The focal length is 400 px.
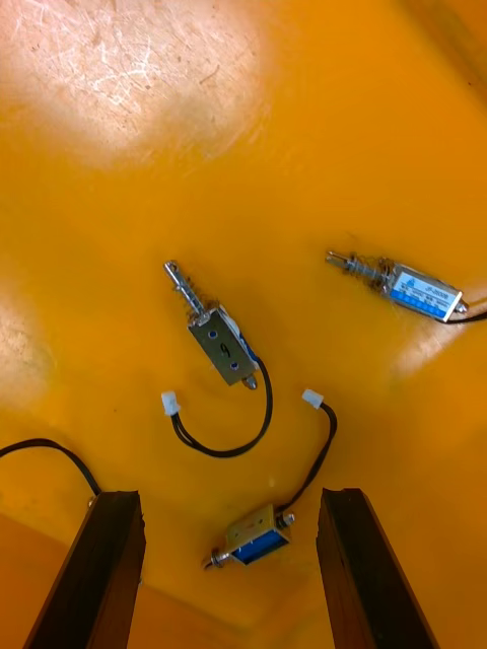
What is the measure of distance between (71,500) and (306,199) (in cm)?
17.5

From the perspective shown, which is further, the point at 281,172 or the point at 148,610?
the point at 148,610

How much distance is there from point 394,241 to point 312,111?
5.9 centimetres

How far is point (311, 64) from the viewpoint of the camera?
13.5 centimetres

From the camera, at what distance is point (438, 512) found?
186 millimetres

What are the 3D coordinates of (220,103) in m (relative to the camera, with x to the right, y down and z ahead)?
(-0.005, -0.073, 0.137)

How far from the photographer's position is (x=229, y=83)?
0.135 m

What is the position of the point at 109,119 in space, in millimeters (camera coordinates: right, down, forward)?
(-43, -68, 136)

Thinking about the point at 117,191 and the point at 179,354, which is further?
the point at 179,354

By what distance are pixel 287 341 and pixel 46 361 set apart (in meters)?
0.101

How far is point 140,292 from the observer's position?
15.8cm

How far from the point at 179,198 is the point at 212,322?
48 mm

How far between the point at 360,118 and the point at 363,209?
0.106ft

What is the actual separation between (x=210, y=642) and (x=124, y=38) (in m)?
0.285

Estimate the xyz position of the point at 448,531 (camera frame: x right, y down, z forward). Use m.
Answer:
(0.096, 0.097, 0.177)

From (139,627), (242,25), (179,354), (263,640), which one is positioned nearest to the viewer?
(242,25)

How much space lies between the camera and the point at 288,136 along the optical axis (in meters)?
0.142

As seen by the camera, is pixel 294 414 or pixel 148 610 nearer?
pixel 294 414

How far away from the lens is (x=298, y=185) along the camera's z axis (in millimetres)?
148

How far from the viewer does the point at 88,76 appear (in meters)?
0.132

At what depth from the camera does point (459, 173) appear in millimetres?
151

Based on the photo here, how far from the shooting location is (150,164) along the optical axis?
0.142 meters

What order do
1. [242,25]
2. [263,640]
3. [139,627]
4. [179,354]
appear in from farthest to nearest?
[263,640]
[139,627]
[179,354]
[242,25]
